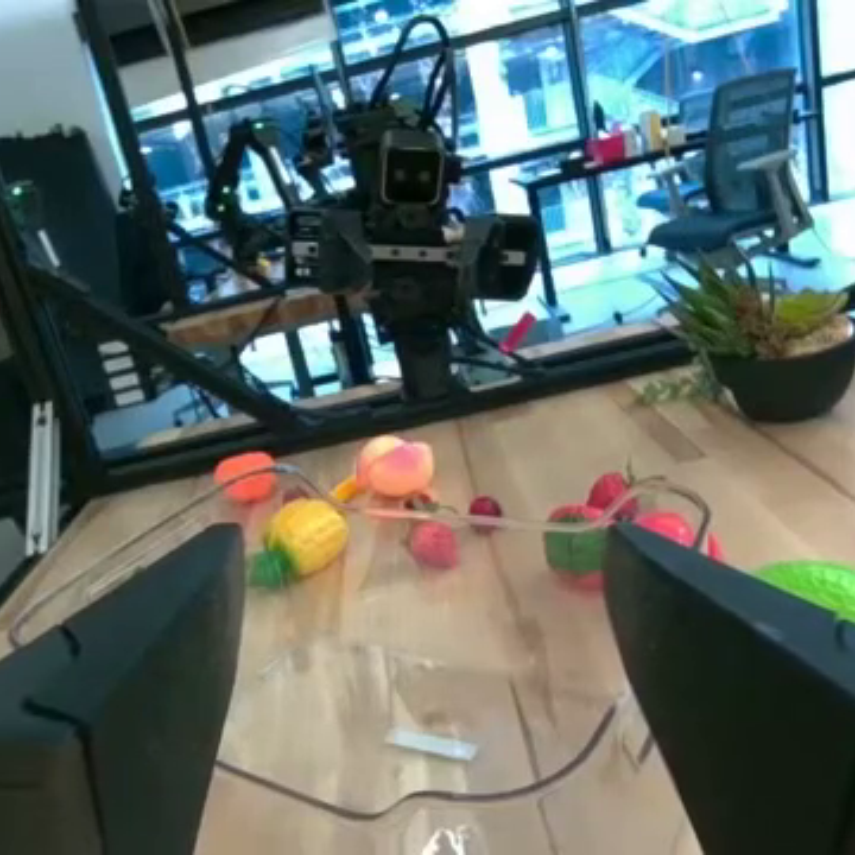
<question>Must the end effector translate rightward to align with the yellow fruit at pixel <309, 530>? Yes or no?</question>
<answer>No.</answer>
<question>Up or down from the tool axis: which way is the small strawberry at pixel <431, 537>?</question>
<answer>down</answer>
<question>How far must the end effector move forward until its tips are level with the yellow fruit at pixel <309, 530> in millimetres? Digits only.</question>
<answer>356</answer>
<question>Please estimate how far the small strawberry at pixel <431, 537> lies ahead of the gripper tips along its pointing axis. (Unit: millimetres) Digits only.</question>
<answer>354</answer>
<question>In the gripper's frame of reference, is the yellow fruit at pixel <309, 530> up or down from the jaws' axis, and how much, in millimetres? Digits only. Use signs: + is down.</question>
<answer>187</answer>
